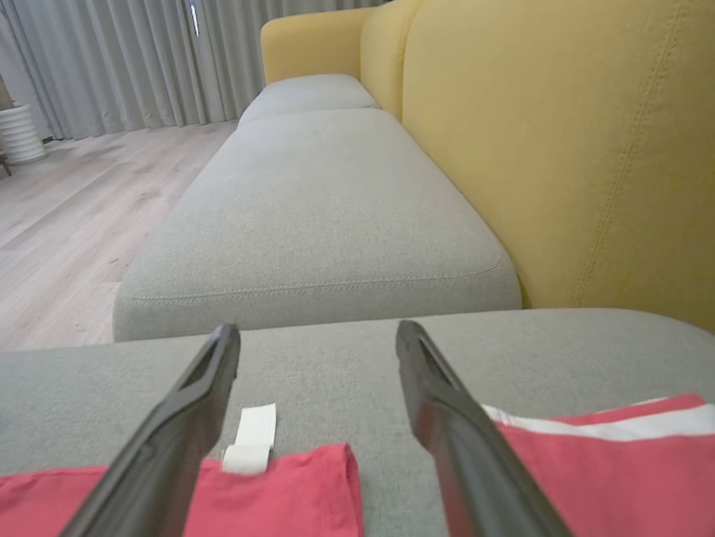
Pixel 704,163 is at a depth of 39.5 centimetres.
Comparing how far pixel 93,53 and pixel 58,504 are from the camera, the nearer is pixel 58,504.
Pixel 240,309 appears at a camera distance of 47.7 centimetres.
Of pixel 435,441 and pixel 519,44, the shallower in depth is pixel 435,441.
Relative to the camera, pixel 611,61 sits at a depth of 41.3 centimetres.
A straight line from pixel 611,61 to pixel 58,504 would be 57.4 centimetres long.
